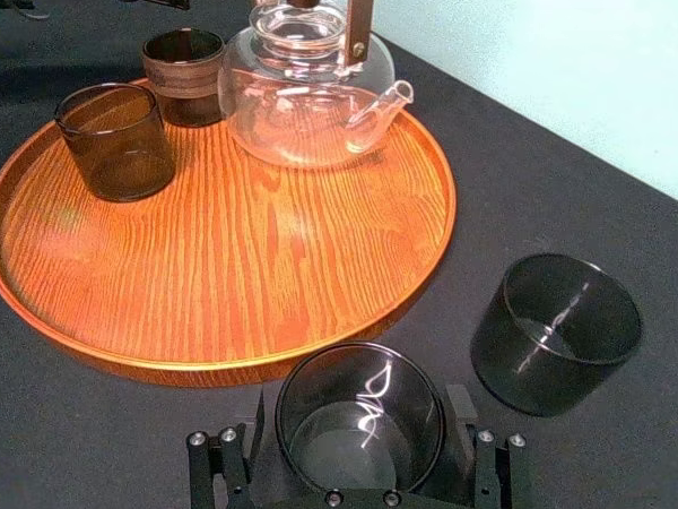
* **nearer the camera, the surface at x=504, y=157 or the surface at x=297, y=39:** The surface at x=297, y=39.
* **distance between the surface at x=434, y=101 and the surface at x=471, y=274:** 22.4 cm.
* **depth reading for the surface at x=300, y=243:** 30.3 cm.
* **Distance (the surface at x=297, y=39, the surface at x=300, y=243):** 14.2 cm.
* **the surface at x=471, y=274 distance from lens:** 29.3 cm.
